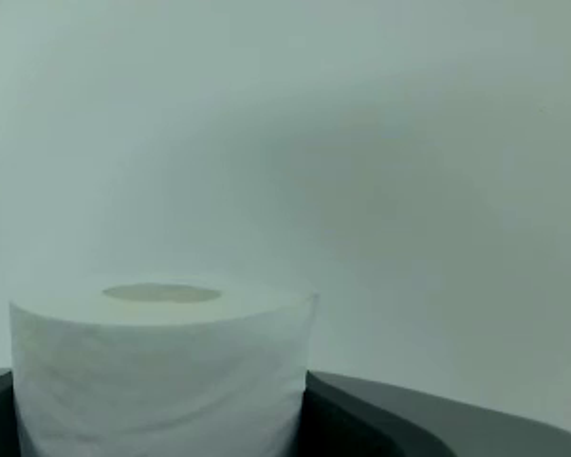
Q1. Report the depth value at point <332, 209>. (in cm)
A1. Somewhere near 17.3 cm.

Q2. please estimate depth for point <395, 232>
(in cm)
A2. Close to 16.7 cm.

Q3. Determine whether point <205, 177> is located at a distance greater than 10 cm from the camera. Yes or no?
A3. yes

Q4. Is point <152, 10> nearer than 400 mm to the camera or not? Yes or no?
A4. yes

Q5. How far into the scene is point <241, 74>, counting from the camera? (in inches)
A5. Depth: 7.8 in.

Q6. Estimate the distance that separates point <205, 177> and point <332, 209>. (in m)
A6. Straight line: 0.083 m.

